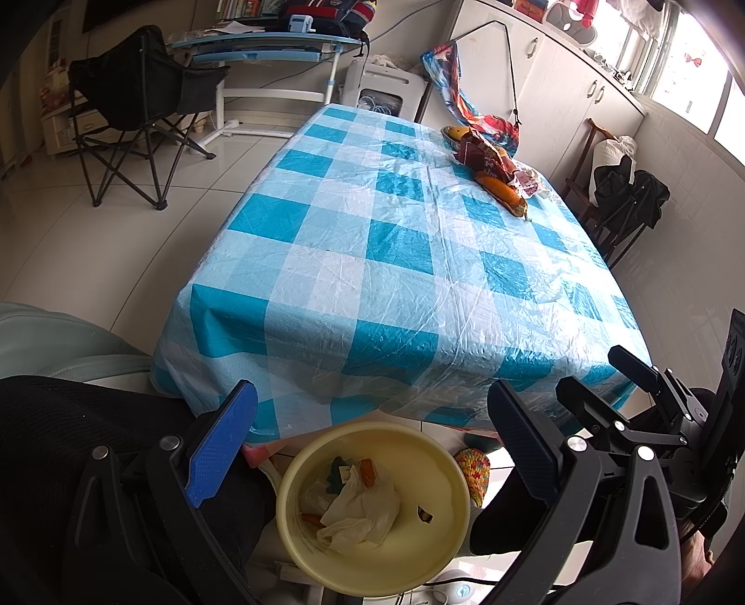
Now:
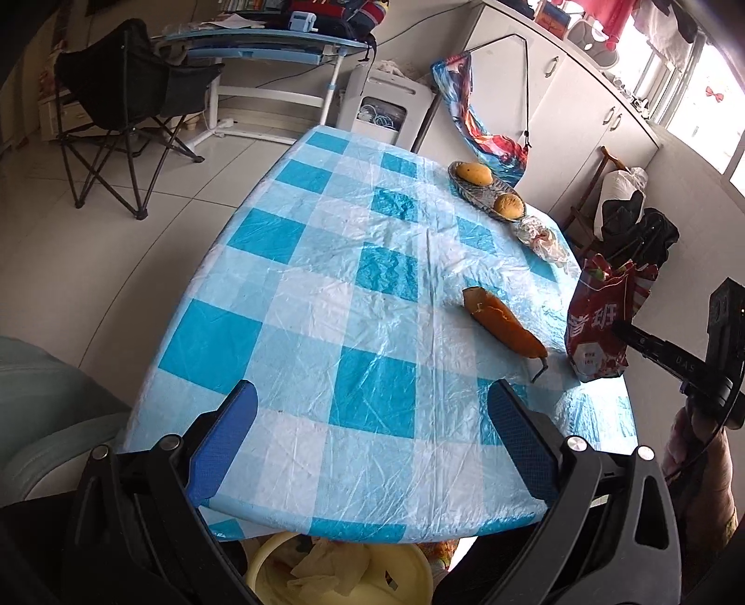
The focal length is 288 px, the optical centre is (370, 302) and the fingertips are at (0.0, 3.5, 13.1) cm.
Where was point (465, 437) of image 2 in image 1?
[476, 282]
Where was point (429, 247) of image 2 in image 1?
[430, 175]
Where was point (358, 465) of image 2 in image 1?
[391, 285]
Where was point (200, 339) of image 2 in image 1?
[261, 213]
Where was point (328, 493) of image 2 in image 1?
[369, 301]
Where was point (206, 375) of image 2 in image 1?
[267, 231]
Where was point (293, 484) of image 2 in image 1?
[340, 294]
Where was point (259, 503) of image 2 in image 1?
[311, 308]
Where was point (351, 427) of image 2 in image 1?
[383, 261]
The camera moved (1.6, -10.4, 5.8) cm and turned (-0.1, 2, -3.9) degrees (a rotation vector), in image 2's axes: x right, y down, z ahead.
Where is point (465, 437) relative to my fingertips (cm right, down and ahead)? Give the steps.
Match in image 1: (476, 282)
Lens distortion: too large to triangulate
Depth by eye ≈ 17.5 cm
Right of the camera ≈ 6.6 cm
Down from the camera ≈ 9.3 cm
Offset = (right, down, depth) - fingertips = (6.6, 9.3, 17.5) - (0.0, 3.5, 13.1) = (6.6, 5.8, 4.4) cm
Would the fingertips close on that exact spot? no
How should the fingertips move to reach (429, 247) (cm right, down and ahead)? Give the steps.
Match in image 1: (430, 175)
Lens distortion: too large to triangulate
Depth by eye ≈ 28.9 cm
Right of the camera ≈ 6.1 cm
Down from the camera ≈ -5.6 cm
Offset = (right, down, depth) - fingertips = (6.1, -5.6, 28.9) - (0.0, 3.5, 13.1) = (6.1, -9.1, 15.8) cm
Would the fingertips close on that exact spot? no
